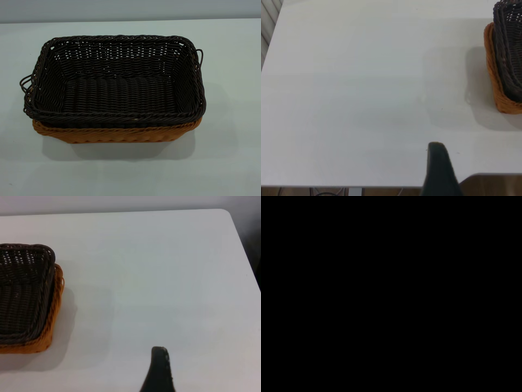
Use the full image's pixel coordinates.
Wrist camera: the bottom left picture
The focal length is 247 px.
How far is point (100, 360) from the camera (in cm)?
49.0
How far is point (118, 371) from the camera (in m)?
0.478
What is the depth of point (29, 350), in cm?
47.2
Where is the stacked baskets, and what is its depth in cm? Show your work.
Pixel: (28, 302)
Endpoints: (32, 244), (32, 353)
Size in pixels = 353 - 244 = 109 px
Physical size ~ 22.7 cm
Distance from the camera = focal length * physical size / size in pixels = 247 * 22.7 / 109 = 51.4 cm
